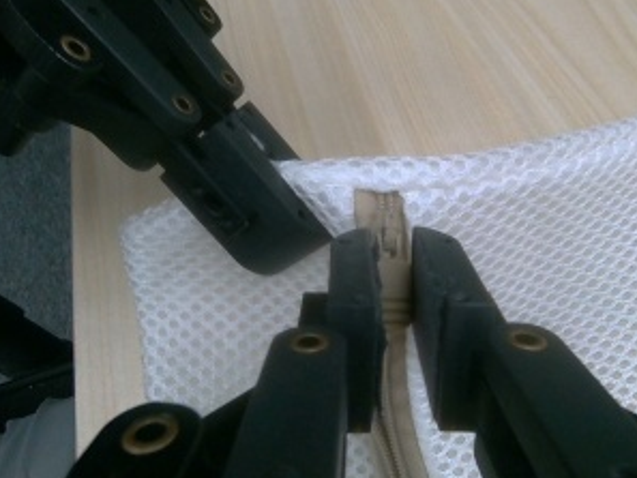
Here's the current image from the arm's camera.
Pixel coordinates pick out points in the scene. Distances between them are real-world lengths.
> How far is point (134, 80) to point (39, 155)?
1.181 m.
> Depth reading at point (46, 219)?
1.035 m.
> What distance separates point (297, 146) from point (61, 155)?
1.085 m.
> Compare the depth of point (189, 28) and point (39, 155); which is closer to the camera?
Point (189, 28).
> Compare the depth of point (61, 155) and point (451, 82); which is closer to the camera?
Point (451, 82).
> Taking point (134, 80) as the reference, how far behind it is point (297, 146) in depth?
0.091 m.
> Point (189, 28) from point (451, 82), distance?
0.119 m.
